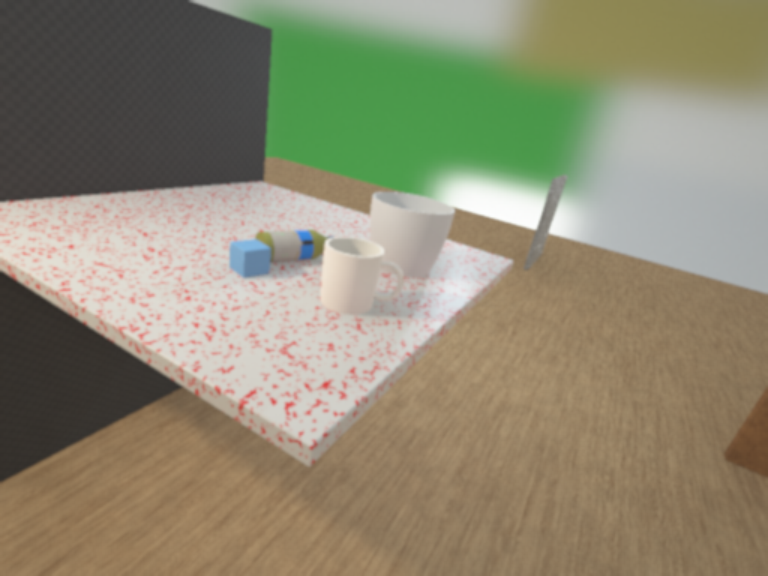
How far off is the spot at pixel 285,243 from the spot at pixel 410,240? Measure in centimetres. 24.7
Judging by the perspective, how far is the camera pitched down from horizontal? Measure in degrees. 23
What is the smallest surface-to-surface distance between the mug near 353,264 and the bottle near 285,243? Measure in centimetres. 12.8
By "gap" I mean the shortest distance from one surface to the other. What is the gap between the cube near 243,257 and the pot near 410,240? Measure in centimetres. 22.4
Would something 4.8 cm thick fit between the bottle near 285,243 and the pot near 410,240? yes
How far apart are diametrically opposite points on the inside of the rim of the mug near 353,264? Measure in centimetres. 8.8
